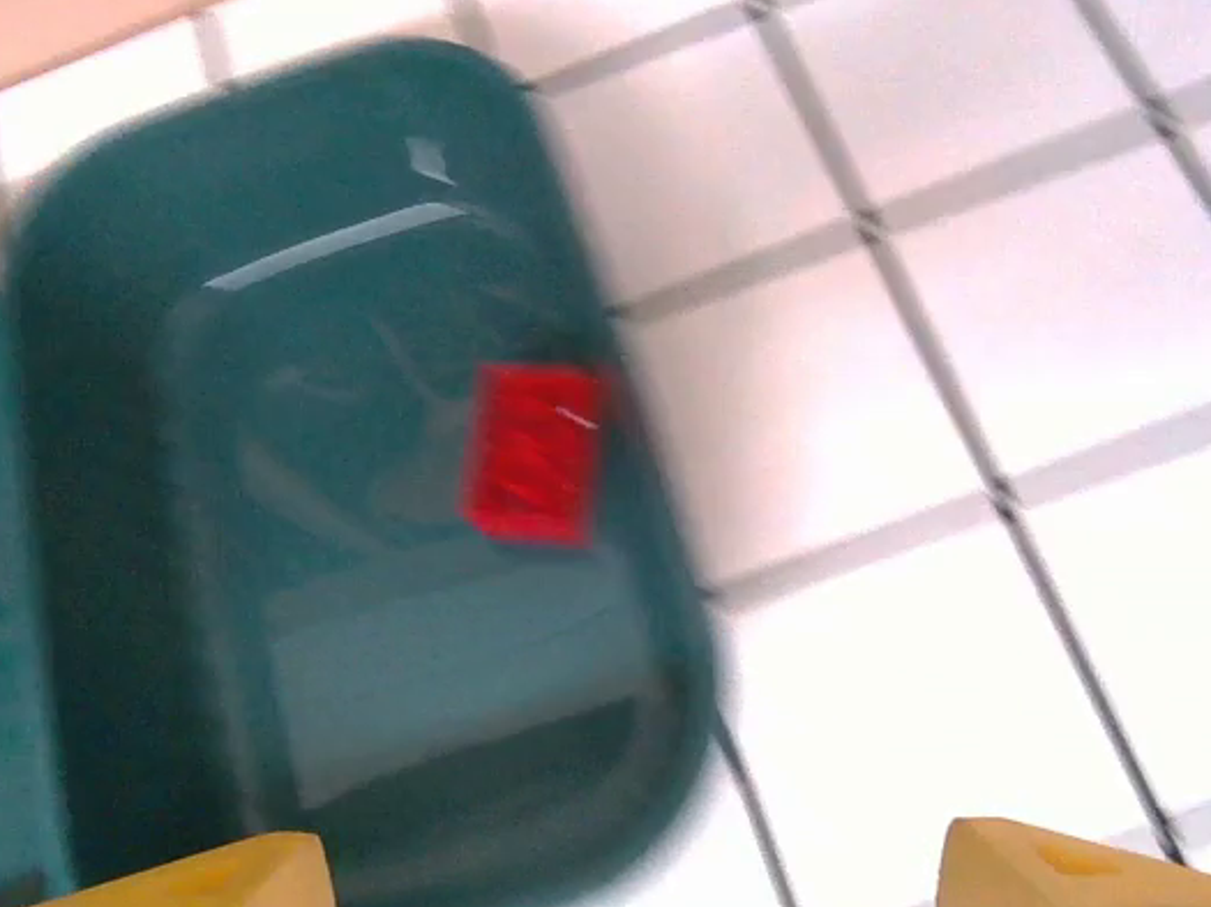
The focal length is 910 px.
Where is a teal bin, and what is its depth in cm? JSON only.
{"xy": [266, 289], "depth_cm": 31.4}
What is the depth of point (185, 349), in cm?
31.1
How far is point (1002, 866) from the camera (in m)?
0.078
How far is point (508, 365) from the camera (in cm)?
29.7
